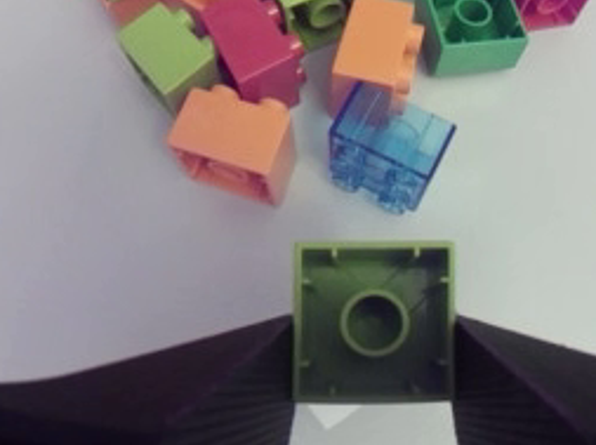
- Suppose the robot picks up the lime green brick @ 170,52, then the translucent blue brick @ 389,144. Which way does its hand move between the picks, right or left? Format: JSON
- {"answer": "right"}
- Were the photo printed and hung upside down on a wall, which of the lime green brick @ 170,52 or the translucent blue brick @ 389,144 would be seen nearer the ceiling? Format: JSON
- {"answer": "the translucent blue brick"}
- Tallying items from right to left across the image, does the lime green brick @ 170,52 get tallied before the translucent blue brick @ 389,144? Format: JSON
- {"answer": "no"}
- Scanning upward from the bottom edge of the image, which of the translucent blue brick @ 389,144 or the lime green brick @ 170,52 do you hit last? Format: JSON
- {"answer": "the lime green brick"}
